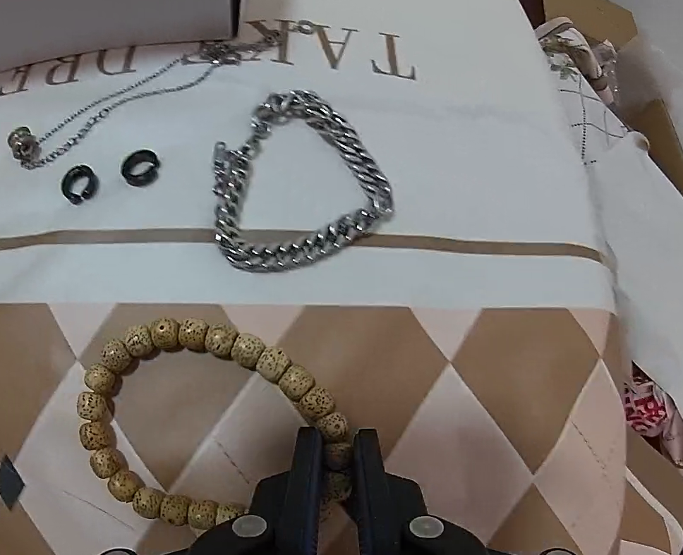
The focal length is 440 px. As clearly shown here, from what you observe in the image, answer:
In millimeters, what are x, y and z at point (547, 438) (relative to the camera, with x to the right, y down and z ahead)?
(72, 54, 132)

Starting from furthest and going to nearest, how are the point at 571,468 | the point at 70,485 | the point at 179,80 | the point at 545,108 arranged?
the point at 545,108
the point at 179,80
the point at 571,468
the point at 70,485

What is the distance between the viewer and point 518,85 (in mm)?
179

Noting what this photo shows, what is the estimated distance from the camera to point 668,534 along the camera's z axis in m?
0.156

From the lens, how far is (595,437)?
0.133 m

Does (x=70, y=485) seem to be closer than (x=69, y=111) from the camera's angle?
Yes

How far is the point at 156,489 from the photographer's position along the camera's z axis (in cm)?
11.1

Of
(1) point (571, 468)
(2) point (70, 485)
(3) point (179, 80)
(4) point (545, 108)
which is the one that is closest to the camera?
(2) point (70, 485)

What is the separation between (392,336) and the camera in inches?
5.37

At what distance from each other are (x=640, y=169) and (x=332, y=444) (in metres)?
0.641

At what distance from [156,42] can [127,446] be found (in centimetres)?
15.7

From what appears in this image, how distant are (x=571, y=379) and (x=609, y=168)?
49.6cm

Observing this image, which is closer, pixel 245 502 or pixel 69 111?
pixel 245 502

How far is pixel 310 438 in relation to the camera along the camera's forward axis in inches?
4.34

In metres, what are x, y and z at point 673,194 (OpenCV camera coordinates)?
(0.514, -0.148, 0.526)

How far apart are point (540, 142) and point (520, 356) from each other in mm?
96

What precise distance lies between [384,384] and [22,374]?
12.0 centimetres

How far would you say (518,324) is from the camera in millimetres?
143

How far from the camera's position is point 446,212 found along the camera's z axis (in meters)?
0.152

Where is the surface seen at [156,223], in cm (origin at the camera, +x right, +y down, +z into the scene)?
(-6.0, -1.9, 13.4)

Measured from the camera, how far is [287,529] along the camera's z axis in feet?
0.234
